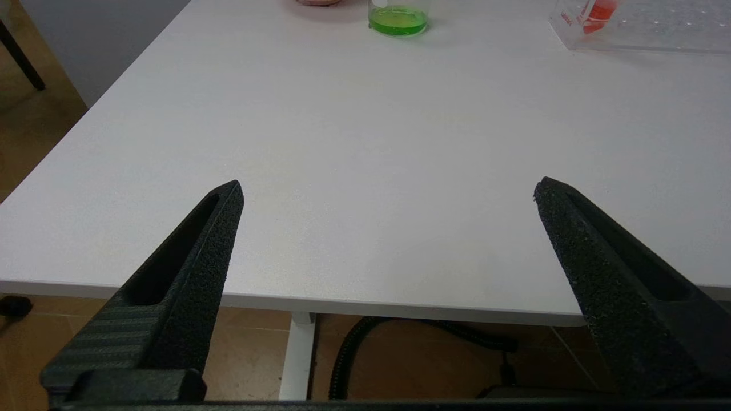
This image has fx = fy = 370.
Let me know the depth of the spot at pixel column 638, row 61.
42.5 cm

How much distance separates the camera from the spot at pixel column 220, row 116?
33.7 cm

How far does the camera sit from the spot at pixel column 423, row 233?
25.7 cm

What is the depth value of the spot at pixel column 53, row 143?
142.8 cm

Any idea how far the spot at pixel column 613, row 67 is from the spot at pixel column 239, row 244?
44.4 cm

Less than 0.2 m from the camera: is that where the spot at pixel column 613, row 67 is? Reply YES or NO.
NO

